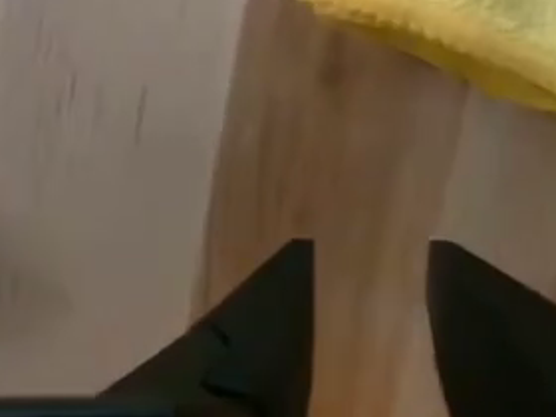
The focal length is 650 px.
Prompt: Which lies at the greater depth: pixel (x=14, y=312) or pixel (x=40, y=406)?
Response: That would be pixel (x=14, y=312).

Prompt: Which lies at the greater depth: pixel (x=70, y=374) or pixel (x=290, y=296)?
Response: That would be pixel (x=70, y=374).

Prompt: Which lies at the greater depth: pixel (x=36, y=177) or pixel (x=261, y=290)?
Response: That would be pixel (x=36, y=177).

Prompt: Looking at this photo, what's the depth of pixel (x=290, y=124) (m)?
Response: It's roughly 0.12 m from the lens.

